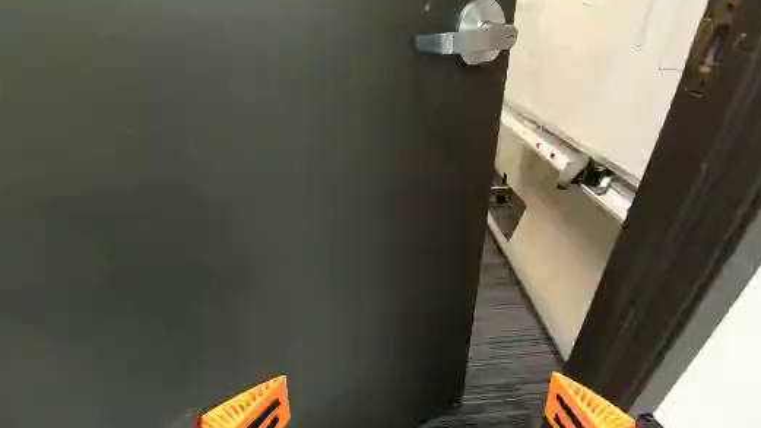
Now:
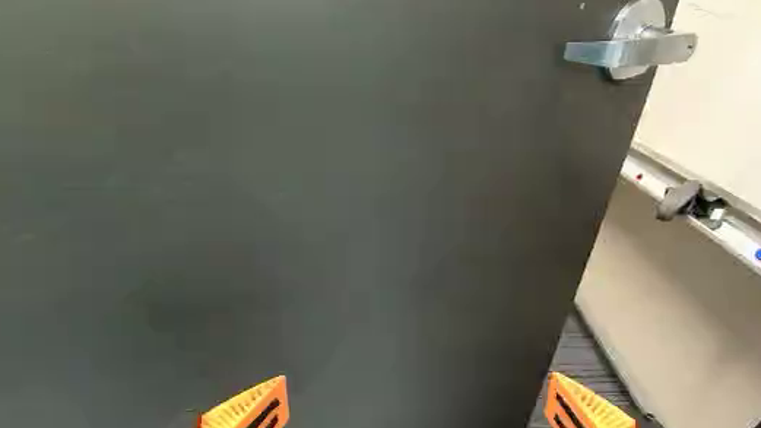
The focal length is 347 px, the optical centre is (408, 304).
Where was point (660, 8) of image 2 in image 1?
[497, 6]
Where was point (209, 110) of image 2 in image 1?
[137, 90]
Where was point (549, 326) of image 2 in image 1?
[464, 279]
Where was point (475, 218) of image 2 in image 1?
[370, 178]
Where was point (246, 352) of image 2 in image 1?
[185, 287]
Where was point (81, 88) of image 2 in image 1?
[45, 76]
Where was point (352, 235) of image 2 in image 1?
[264, 189]
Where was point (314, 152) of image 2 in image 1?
[222, 122]
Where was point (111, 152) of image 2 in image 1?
[68, 121]
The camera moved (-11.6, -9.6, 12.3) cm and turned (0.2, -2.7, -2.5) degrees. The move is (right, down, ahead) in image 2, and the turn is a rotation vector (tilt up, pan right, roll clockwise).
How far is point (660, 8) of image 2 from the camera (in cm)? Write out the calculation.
In image 1: (497, 6)
Lens distortion: too large to triangulate
Estimated depth ≈ 38.9 cm
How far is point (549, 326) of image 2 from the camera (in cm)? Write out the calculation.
In image 1: (464, 279)
Lens distortion: small
Corrected for the turn = (464, 279) rotated by (-0.2, 2.7, 2.5) degrees = (482, 283)
Shift in x = 482 − 549 = -67 px
Pixels from centre = 482 − 408 = 74 px
Depth = (focal length × move right − pixels from centre × move ahead) / shift = (347 × (-11.6) − 74 × 12.3) / (-67) = (-4025.2 − 910.2) / (-67) = -4935.4 / (-67) = 73.7 cm
